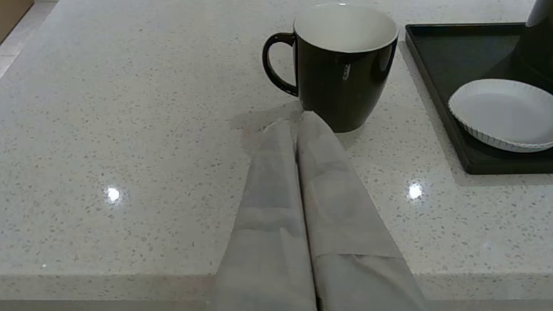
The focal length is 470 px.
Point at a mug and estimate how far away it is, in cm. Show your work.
Position in the image: (341, 38)
Endpoints: (301, 100), (368, 8)
Apparent size = √((368 - 301)² + (100 - 8)²) = 114 px
True size ≈ 11.1 cm
Distance = focal length × true size / apparent size = 470 × 11.1 / 114 = 45.8 cm
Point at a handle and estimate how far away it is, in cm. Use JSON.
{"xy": [284, 37], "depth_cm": 42.6}
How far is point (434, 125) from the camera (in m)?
0.464
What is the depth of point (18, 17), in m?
2.711
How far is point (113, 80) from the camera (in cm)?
53.6
